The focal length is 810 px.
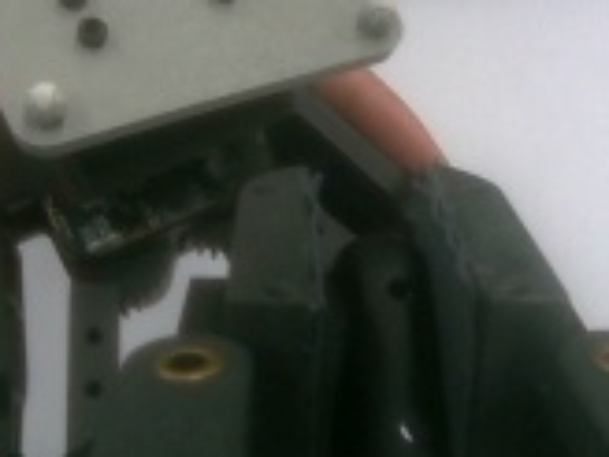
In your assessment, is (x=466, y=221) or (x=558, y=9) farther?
(x=558, y=9)

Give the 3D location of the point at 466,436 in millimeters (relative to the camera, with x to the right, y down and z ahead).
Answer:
(16, 20, 80)

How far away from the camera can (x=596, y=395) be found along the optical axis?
2.57 inches

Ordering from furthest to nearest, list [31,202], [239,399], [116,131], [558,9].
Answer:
[558,9]
[31,202]
[116,131]
[239,399]

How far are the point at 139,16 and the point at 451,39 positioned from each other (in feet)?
1.195

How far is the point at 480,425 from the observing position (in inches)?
3.10

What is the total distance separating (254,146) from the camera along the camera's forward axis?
16.9 cm

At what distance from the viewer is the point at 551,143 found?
15.57 inches

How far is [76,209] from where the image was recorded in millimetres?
157

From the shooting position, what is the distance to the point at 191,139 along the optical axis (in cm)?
15.9

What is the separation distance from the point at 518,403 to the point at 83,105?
0.070 meters

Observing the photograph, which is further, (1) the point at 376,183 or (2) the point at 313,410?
(1) the point at 376,183

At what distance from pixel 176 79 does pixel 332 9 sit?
27 mm

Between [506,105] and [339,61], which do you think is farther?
[506,105]

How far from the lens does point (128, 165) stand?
0.155m

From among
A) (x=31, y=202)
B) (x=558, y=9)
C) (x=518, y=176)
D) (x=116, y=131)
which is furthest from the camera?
(x=558, y=9)

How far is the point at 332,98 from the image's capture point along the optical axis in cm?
18.2

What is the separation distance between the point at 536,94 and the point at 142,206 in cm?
31.0

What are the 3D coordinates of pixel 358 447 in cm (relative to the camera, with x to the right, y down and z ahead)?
(0.5, 2.2, 8.3)

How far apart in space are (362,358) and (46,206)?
0.306 feet

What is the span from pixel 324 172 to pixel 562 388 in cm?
11.4

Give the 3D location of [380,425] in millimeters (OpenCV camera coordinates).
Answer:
(8, 20, 83)

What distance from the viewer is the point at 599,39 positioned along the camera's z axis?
0.453m
